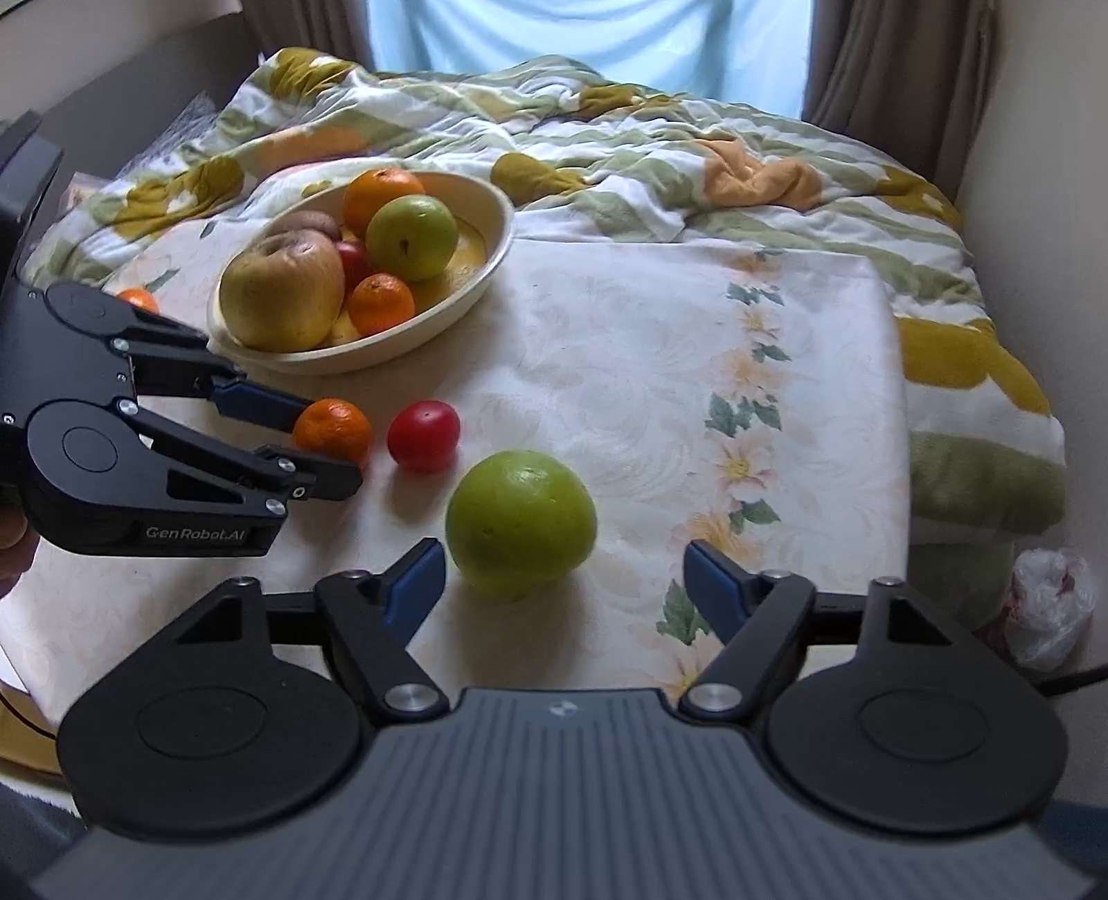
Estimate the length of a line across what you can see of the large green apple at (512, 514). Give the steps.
Physical size ≈ 4.7 cm
Opposite edges: (478, 463), (557, 581)
Size in pixels = √((557 - 478)² + (581 - 463)²) = 142 px
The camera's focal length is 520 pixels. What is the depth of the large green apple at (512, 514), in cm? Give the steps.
Distance = focal length × physical size / size in pixels = 520 × 4.7 / 142 = 17.2 cm
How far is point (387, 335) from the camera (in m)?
0.226
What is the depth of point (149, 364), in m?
0.148
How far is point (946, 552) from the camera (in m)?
0.377
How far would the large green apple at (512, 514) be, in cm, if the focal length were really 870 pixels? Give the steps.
Distance = focal length × physical size / size in pixels = 870 × 4.7 / 142 = 28.8 cm
